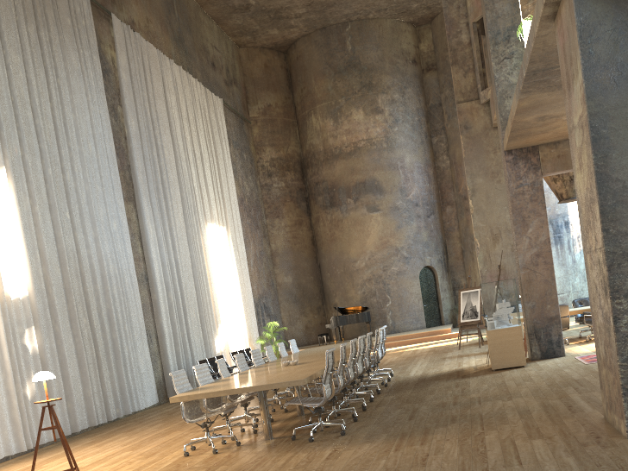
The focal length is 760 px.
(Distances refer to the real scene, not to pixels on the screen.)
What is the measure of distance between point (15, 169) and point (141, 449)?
532cm

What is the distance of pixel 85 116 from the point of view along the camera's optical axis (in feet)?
51.4

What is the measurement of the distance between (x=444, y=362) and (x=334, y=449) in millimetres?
8718

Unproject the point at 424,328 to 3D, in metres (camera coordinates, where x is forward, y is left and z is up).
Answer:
(27.70, -4.09, -3.38)

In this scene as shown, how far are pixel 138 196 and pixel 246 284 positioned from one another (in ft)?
24.0

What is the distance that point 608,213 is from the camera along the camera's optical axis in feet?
20.7

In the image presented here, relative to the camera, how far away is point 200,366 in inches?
394

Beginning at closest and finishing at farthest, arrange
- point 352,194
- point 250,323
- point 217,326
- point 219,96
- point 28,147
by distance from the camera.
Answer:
point 28,147 < point 217,326 < point 250,323 < point 219,96 < point 352,194

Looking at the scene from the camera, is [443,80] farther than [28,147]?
Yes

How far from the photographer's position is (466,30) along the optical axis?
2144 centimetres

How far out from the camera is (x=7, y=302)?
38.4ft

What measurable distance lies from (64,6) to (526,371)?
1116 centimetres

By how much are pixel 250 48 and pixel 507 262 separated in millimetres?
14067

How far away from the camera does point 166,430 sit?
38.6 feet

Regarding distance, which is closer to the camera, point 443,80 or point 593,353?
point 593,353

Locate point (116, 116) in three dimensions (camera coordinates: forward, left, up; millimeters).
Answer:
(17516, 4316, 2546)

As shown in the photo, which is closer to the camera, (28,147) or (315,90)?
(28,147)

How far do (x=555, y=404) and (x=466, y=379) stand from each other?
3952 mm

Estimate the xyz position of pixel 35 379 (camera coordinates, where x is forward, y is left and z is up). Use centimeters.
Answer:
(816, 300, -155)

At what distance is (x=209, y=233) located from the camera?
21.5m

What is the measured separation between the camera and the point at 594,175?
6.37m

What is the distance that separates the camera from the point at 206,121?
23.4 meters

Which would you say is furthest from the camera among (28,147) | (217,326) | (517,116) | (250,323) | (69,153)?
(250,323)
